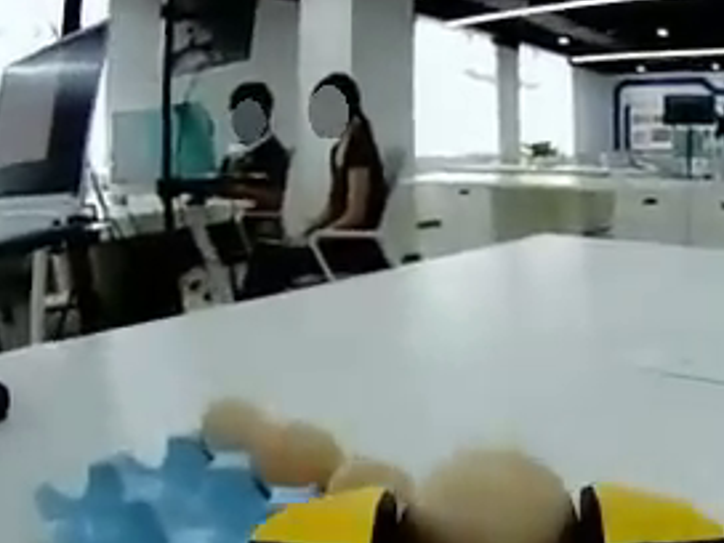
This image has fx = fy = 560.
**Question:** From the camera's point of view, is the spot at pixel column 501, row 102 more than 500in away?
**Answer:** No.

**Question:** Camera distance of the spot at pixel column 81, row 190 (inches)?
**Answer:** About 24.1in.

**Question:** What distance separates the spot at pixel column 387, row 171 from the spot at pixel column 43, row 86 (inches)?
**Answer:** About 67.9in.

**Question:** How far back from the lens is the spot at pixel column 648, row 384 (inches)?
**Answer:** About 14.7in.

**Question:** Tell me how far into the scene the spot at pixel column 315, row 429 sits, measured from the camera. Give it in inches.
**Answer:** About 9.5in.

